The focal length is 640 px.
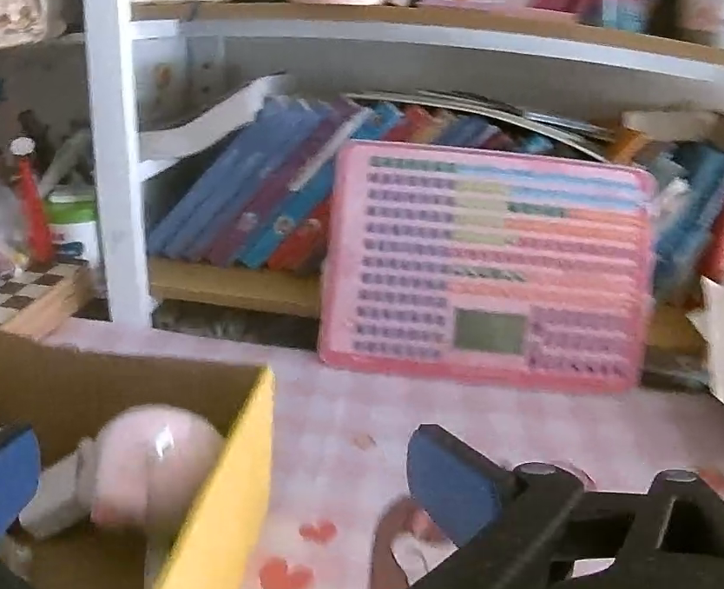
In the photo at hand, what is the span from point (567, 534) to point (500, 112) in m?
0.599

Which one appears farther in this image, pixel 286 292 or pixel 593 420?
pixel 286 292

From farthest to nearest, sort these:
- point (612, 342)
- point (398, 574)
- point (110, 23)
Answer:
1. point (612, 342)
2. point (110, 23)
3. point (398, 574)

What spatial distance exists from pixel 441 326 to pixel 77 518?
36.4cm

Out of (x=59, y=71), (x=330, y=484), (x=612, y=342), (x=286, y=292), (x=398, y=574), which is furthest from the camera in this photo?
(x=59, y=71)

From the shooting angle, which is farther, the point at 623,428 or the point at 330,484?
the point at 623,428

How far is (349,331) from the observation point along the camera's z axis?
0.611 m

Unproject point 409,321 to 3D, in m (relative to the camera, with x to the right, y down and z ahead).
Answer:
(0.045, 0.025, 0.607)

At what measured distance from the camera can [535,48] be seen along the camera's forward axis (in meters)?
0.625

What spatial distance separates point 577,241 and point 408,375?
8.08 inches

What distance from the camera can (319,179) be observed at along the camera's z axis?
26.19 inches

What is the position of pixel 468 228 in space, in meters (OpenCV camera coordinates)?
(0.101, -0.061, 0.605)

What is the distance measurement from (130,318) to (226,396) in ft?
1.069

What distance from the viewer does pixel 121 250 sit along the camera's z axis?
63.1 centimetres

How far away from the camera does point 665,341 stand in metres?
0.619

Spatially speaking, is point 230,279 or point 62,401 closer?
point 62,401

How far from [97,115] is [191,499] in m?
0.424

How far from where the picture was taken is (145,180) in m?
0.674

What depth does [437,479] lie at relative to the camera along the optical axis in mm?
126

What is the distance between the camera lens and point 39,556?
35.3 centimetres

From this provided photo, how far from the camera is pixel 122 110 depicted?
0.571 meters

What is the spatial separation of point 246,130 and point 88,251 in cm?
24.0

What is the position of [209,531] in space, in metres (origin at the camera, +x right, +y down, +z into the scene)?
(-0.066, 0.108, 0.277)
